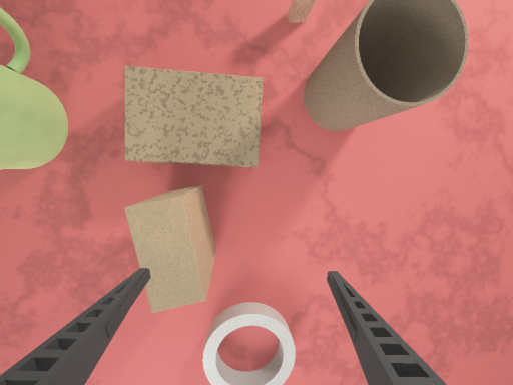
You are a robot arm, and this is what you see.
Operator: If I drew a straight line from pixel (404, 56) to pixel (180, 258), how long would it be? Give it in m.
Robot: approx. 0.253 m
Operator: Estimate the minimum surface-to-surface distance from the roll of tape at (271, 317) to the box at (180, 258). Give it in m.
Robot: approx. 0.071 m
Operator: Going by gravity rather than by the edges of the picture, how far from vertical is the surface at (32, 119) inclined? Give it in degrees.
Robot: approx. 0 degrees
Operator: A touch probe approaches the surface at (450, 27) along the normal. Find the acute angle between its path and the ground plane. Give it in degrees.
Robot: approx. 0 degrees
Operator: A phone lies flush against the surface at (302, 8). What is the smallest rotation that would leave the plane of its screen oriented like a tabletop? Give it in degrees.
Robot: approx. 90 degrees
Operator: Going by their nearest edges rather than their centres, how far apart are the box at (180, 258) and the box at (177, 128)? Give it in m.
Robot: approx. 0.022 m
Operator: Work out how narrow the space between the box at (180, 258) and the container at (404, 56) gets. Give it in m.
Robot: approx. 0.143 m
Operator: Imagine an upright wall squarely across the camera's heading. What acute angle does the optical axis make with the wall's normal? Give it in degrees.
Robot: approx. 82 degrees
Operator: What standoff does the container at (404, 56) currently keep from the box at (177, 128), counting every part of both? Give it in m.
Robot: approx. 0.051 m
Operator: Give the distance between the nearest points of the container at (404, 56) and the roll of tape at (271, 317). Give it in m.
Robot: approx. 0.219 m
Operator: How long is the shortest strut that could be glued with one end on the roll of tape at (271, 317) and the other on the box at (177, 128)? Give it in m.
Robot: approx. 0.160 m
